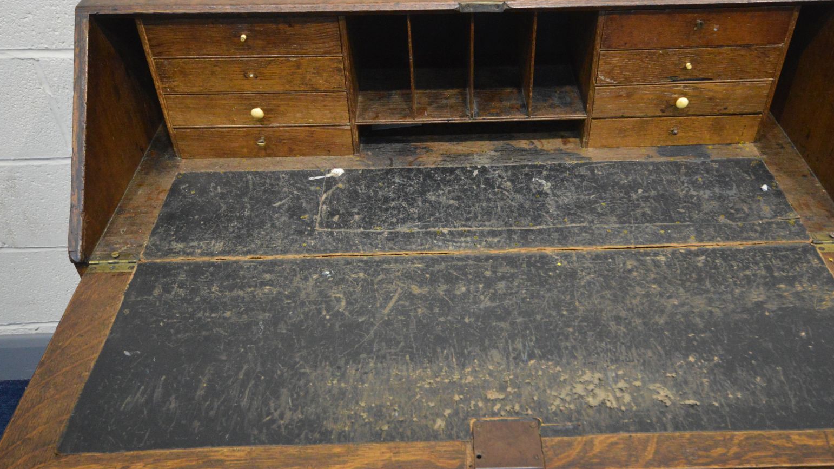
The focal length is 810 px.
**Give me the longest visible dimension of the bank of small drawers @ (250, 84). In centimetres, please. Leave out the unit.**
24.3

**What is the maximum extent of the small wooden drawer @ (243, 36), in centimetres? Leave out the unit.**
22.1

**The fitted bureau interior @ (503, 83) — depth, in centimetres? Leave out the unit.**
106.8

